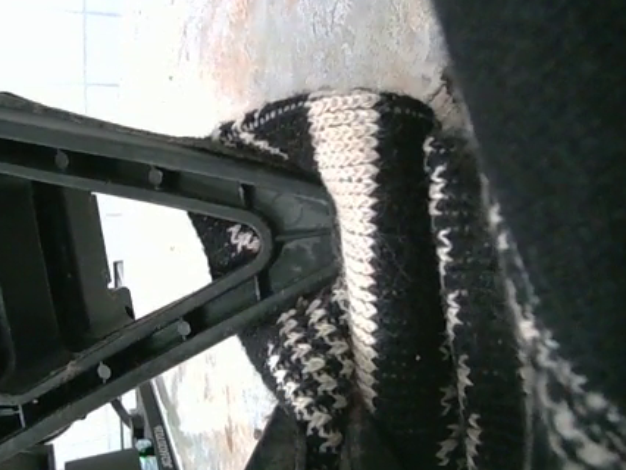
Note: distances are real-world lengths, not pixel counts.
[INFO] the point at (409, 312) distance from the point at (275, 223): 3 cm
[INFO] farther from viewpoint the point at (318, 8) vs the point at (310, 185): the point at (318, 8)
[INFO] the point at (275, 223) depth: 9 cm
